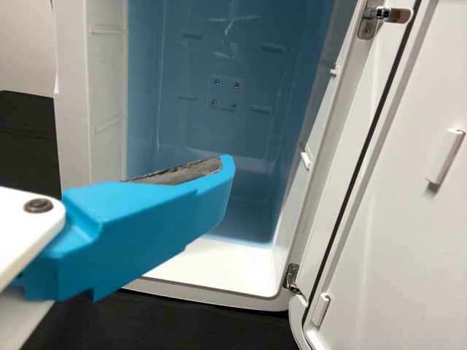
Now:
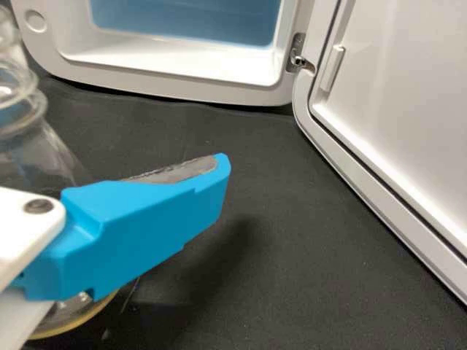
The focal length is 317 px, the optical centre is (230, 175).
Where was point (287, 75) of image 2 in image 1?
[284, 290]
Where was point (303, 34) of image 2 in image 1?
[298, 265]
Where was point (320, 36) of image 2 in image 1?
[310, 279]
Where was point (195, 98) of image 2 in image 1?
[204, 302]
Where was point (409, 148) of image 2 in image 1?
out of view
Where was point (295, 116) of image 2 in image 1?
[291, 331]
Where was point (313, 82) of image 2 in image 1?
[306, 312]
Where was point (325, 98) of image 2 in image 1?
[317, 329]
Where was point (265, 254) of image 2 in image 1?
out of view
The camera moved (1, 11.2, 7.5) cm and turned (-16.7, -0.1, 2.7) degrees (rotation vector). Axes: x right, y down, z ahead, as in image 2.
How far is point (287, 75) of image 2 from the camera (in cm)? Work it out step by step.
Match in image 1: (284, 290)
Lens distortion: small
With the camera's turn undone = (284, 290) rotated by (16.7, 0.1, -2.7) degrees = (284, 191)
Disparity in y = 191 - 75 = 116 px
Pixels from centre = 191 - 175 = 16 px
Depth = (focal length * move down - pixels from centre * move ahead) / disparity = (317 * 11.2 - 16 * 7.5) / 116 = (3550.4 - 120) / 116 = 3430.4 / 116 = 29.6 cm
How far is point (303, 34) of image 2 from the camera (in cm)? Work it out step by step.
Match in image 1: (298, 265)
Lens distortion: small
With the camera's turn undone = (298, 265) rotated by (16.7, 0.1, -2.7) degrees = (298, 167)
Disparity in y = 167 - 34 = 133 px
Pixels from centre = 167 - 175 = -8 px
Depth = (focal length * move down - pixels from centre * move ahead) / disparity = (317 * 11.2 - (-8) * 7.5) / 133 = (3550.4 - (-60)) / 133 = 3610.4 / 133 = 27.1 cm
